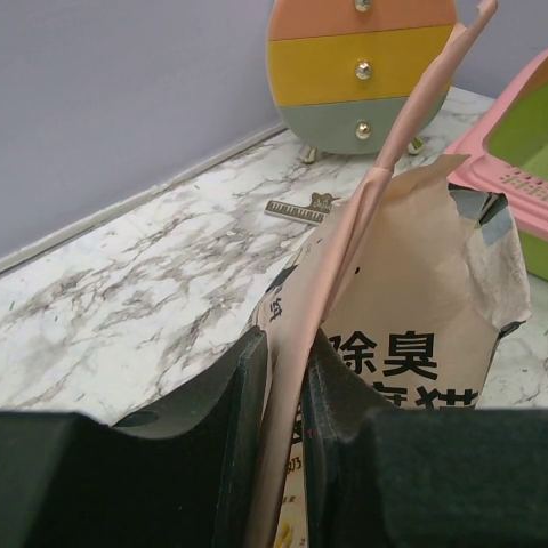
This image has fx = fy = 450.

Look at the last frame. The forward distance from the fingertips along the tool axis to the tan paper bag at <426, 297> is 0.024 m.
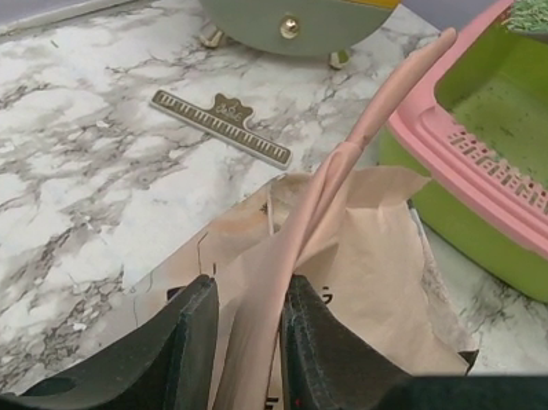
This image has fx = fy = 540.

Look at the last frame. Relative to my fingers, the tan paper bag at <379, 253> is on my right.
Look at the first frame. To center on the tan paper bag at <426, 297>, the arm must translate right.
